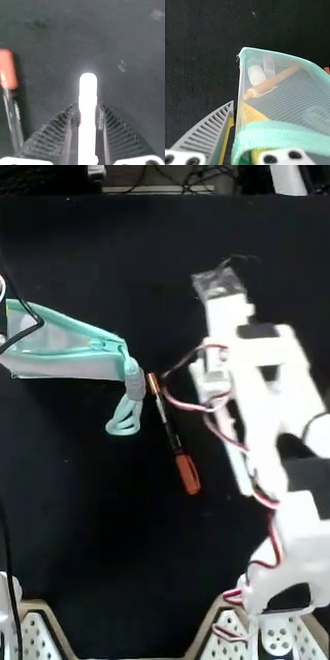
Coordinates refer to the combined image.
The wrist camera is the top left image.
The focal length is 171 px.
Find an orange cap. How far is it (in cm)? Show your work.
Location: (7, 73)
Endpoints: (3, 49), (10, 89)
Size in pixels = √((10 - 3)² + (89 - 49)²) = 41 px
Actual size ≈ 2.8 cm
Depth = focal length × actual size / size in pixels = 171 × 2.8 / 41 = 11.7 cm
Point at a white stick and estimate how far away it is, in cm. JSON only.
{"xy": [88, 88], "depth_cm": 12.3}
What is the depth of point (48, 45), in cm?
11.8
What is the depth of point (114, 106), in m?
0.131
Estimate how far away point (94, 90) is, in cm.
12.4
